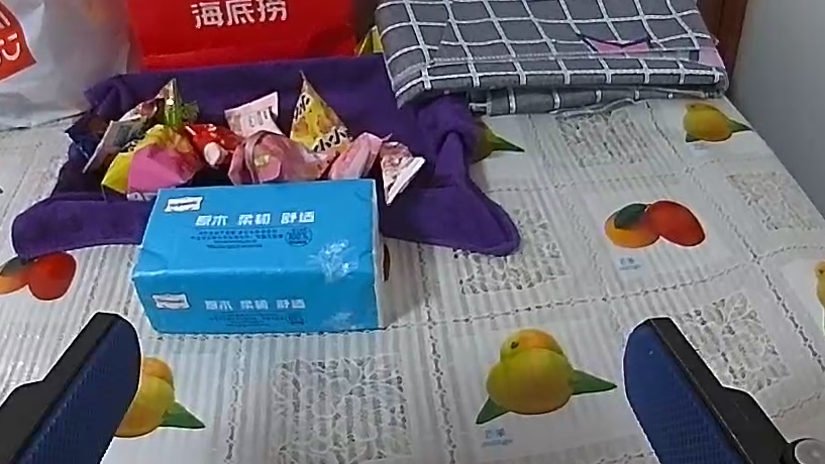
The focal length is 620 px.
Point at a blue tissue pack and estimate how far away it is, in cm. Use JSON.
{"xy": [283, 255], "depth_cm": 36.9}
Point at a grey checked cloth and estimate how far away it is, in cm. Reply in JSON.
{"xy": [552, 18], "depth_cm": 61.7}
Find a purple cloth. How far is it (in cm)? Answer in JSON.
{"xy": [440, 206], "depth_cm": 44.2}
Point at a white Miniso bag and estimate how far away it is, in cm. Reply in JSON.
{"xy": [3, 9], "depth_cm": 52.3}
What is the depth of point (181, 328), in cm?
38.7
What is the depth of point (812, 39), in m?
0.578
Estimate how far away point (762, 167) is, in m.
0.489
